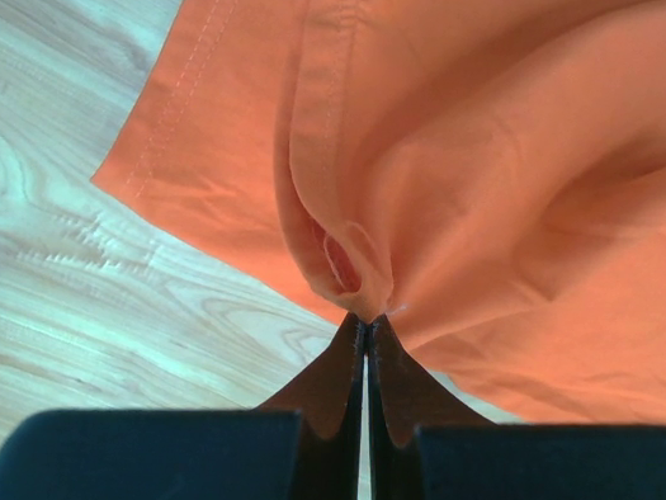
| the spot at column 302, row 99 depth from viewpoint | 19.7 cm. |
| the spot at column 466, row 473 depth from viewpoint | 3.0 cm. |
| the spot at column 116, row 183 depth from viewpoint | 22.1 cm. |
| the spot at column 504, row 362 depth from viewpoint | 25.3 cm. |
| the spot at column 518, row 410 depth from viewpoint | 26.5 cm. |
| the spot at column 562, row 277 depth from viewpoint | 21.6 cm. |
